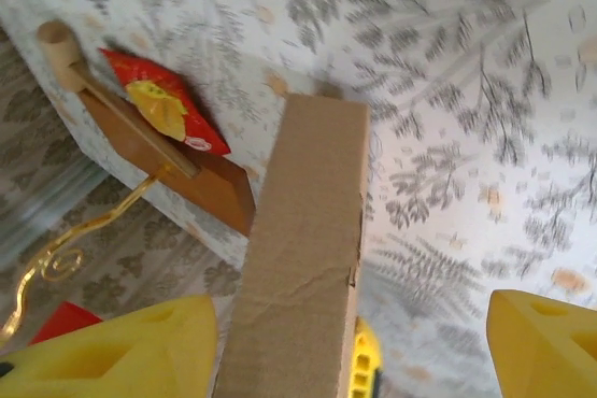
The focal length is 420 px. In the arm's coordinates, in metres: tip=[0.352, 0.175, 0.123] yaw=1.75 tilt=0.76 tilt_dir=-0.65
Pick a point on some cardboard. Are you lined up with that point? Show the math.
Cardboard: at (285, 361)
Going straight down, the gripper lands at: (524, 47)
Error right in the picture ≈ -0.018 m
Error up in the picture ≈ -0.055 m
Picture right, in the arm's axes = (cos(yaw), sin(yaw)) = (cos(1.75), sin(1.75)) = (-0.178, 0.984)
Picture up, in the arm's axes = (-sin(yaw), cos(yaw)) = (-0.984, -0.178)
Move = error right · picture right + error up · picture up = -0.018 · (-0.178, 0.984) + (-0.055) · (-0.984, -0.178) = (0.057, -0.008) m
New position = tip + move = (0.352, 0.175) + (0.057, -0.008) = (0.409, 0.167) m
Length of the move = √(0.057² + (-0.008)²) = 0.058 m
Lined up (within 0.02 m)? 0.058 ≥ 0.02, so no
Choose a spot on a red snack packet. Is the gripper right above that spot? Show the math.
Red snack packet: at (156, 90)
Going straight down, the gripper lands at: (524, 47)
Error right in the picture ≈ -0.247 m
Error up in the picture ≈ -0.136 m
Picture right, in the arm's axes = (cos(yaw), sin(yaw)) = (cos(1.75), sin(1.75)) = (-0.178, 0.984)
Picture up, in the arm's axes = (-sin(yaw), cos(yaw)) = (-0.984, -0.178)
Move = error right · picture right + error up · picture up = -0.247 · (-0.178, 0.984) + (-0.136) · (-0.984, -0.178) = (0.178, -0.219) m
New position = tip + move = (0.352, 0.175) + (0.178, -0.219) = (0.530, -0.044) m
Length of the move = √(0.178² + (-0.219)²) = 0.282 m
Lined up (within 0.02 m)? 0.282 ≥ 0.02, so no
